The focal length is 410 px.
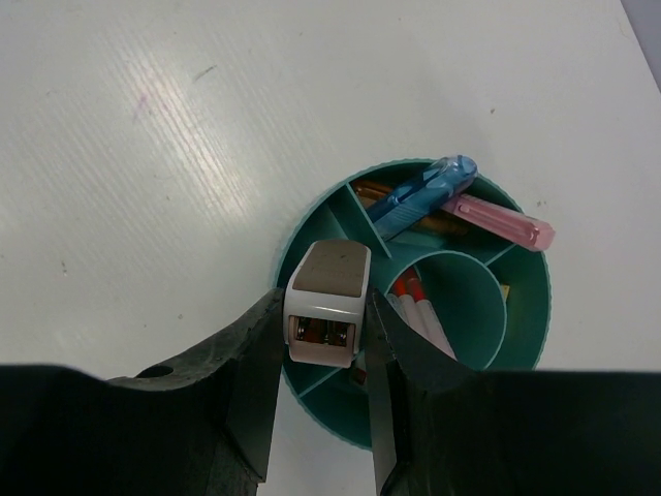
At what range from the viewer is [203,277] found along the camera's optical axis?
268 millimetres

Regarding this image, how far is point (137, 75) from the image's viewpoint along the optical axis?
253mm

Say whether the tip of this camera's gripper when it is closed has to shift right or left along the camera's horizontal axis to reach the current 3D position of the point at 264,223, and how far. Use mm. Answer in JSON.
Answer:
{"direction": "left", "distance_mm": 45}

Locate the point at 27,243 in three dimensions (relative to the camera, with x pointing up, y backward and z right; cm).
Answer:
(0.1, -24.6, -19.1)

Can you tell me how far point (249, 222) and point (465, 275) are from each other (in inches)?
5.80

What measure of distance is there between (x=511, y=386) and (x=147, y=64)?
0.288m

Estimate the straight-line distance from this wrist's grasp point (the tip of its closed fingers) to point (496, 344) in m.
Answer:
0.089

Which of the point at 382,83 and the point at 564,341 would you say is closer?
the point at 382,83

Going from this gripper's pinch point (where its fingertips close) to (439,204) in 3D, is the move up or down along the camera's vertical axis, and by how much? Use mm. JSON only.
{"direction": "up", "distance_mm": 40}

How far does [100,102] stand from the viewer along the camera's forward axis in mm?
249

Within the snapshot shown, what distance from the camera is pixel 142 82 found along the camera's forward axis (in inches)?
9.99

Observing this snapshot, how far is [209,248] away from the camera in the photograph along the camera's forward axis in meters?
0.268

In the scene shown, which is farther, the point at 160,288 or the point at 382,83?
the point at 382,83

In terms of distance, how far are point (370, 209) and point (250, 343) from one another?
0.148 metres

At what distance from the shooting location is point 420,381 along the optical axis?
0.066m

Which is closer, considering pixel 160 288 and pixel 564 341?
pixel 160 288

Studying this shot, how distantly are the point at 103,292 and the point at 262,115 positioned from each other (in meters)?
0.154

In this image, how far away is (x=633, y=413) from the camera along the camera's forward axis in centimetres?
3.2

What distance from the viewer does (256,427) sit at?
99mm

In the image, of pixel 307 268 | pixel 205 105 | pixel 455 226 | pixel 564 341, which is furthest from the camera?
pixel 564 341

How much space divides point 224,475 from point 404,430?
3.8 cm

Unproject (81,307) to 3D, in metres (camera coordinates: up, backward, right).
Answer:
(-0.039, -0.254, -0.163)

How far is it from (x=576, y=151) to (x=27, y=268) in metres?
0.400

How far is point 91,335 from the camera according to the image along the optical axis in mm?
256

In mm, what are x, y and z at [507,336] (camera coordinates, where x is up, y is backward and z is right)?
(-54, -237, 99)

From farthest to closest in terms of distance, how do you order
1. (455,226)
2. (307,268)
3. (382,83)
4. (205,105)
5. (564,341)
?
(564,341), (382,83), (205,105), (455,226), (307,268)

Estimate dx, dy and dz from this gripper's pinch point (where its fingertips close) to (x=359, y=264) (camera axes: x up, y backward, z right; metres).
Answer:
(0.012, -0.009, 0.014)
